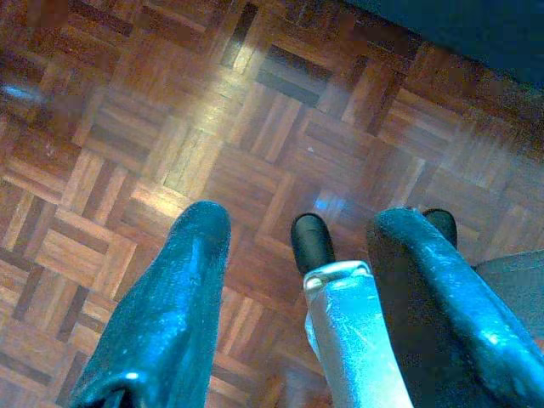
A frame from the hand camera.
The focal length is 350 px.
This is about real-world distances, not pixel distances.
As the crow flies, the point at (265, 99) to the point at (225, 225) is 595 mm.
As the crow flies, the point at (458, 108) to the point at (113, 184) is 675 mm.
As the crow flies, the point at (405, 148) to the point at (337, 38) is 239 mm.
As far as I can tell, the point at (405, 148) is 646 mm from the camera.
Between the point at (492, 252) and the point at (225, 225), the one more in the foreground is the point at (225, 225).
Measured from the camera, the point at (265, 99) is 654 mm away.
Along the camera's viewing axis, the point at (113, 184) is 682 mm out.
